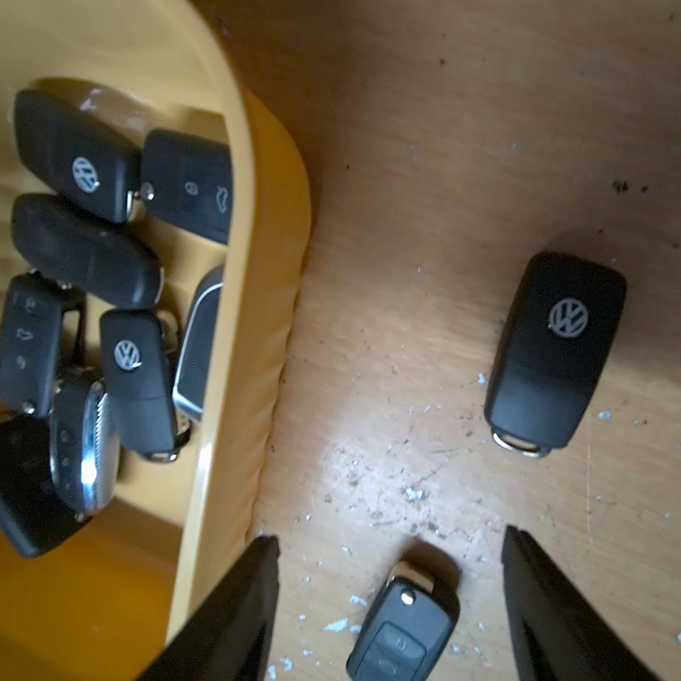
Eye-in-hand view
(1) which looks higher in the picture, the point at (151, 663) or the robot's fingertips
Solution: the robot's fingertips
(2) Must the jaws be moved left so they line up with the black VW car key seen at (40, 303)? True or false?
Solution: true
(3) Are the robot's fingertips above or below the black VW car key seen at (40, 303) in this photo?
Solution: below
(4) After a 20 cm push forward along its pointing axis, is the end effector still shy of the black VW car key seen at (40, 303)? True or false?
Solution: false
